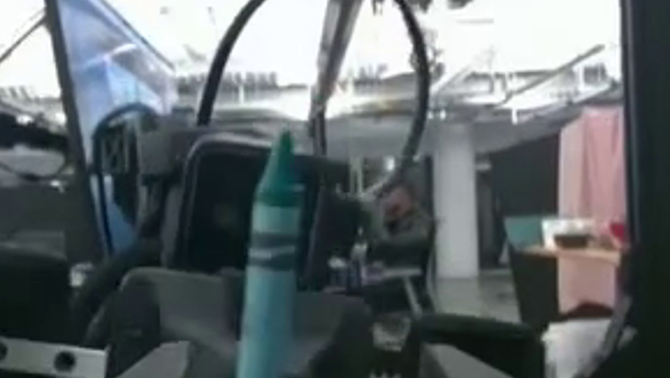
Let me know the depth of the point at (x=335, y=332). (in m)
0.201 metres
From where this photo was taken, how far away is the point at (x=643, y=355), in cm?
54.4 centimetres
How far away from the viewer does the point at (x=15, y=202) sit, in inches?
200.4 inches
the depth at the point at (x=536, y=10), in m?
5.286 metres
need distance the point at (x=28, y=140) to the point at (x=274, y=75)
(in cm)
377.0 centimetres
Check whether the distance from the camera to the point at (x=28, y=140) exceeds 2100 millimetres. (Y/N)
N
